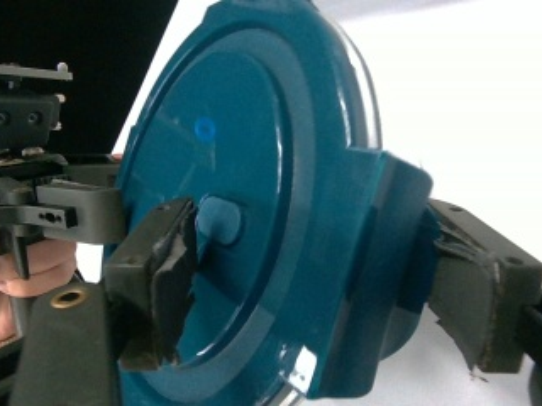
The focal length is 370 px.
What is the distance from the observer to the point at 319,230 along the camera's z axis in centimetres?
7.7

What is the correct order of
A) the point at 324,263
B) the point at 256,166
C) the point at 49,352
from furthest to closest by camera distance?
1. the point at 256,166
2. the point at 324,263
3. the point at 49,352

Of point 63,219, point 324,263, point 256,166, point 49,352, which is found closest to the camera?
point 49,352

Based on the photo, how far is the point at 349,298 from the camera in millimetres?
71

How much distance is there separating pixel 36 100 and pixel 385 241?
0.241m

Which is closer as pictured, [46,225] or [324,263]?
[324,263]

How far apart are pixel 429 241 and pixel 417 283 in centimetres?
1.1

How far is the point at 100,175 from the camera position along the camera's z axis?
0.224m

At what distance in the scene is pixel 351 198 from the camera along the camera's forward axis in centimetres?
7.2

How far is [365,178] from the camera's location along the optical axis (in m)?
0.070

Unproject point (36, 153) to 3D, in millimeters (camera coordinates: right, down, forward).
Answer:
(-151, -32, 237)

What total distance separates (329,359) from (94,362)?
0.136ft

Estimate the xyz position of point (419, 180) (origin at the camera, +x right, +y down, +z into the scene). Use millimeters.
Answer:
(30, -5, 74)

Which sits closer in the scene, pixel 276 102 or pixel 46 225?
pixel 276 102

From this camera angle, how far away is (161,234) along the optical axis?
0.265 feet

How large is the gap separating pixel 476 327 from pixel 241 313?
51 mm

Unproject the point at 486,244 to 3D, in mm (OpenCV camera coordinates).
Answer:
(43, 8, 72)

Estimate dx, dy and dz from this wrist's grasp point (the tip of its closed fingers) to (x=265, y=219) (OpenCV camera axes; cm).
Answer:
(-1.1, -0.3, -2.3)

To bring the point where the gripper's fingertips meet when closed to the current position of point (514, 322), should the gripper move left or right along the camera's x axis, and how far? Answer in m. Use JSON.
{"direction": "right", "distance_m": 0.035}

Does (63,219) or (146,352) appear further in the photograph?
(63,219)

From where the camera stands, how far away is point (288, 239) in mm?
85

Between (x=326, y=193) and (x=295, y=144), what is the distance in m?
0.017

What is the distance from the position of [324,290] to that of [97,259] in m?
0.368

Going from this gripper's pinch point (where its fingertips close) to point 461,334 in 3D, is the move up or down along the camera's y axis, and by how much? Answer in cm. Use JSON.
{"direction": "down", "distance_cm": 2.1}

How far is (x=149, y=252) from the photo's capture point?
0.073 meters

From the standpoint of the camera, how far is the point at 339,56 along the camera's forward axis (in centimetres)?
8.0

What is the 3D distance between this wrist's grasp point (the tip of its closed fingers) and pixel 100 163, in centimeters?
17.6
